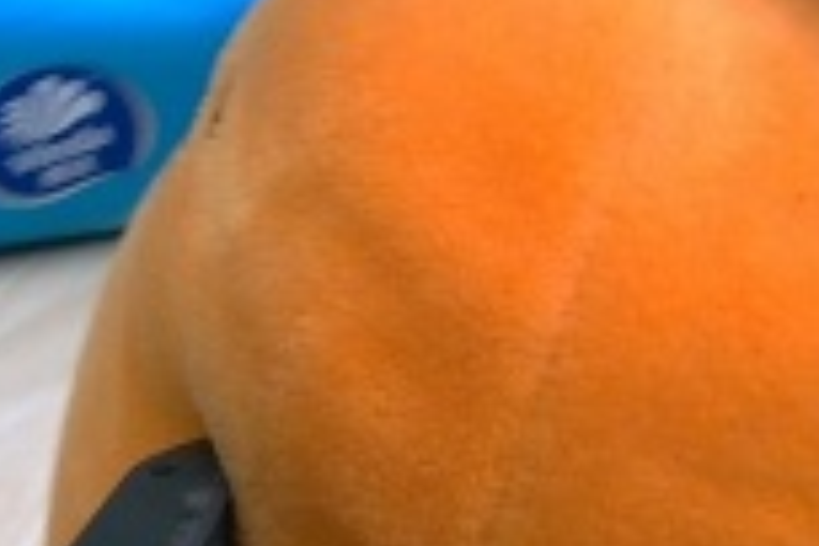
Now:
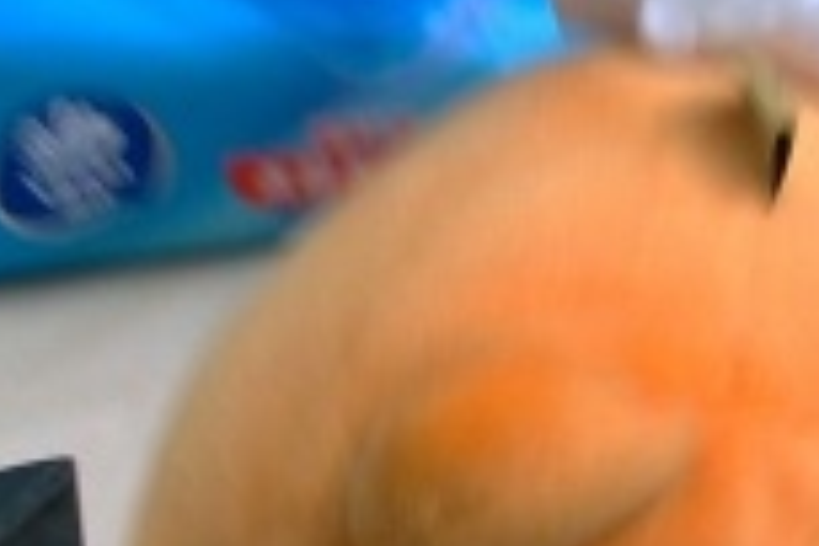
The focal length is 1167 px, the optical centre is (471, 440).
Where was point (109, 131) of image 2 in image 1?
[89, 102]
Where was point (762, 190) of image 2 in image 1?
moved
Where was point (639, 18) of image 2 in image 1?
moved
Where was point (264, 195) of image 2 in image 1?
hidden
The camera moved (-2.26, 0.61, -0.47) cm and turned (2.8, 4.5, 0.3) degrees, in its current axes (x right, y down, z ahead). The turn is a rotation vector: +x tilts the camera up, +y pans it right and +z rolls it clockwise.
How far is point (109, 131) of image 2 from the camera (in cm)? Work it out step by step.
Match in image 1: (89, 102)
Lens distortion: small
With the camera's turn undone = (89, 102) rotated by (-2.8, -4.5, -0.3) degrees = (-11, 156)
Shift in x = -11 - 109 = -120 px
Pixels from centre = -11 - 471 = -482 px
Depth = (focal length · move right - pixels from centre · move ahead) / shift = (1167 · (-2.26) - (-482) · (-0.47)) / (-120) = (-2637.42 - 226.54) / (-120) = -2863.96 / (-120) = 23.9 cm
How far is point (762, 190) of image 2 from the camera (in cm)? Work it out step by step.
Match in image 1: it moved, so can't triangulate
Estimated depth ≈ 9.7 cm
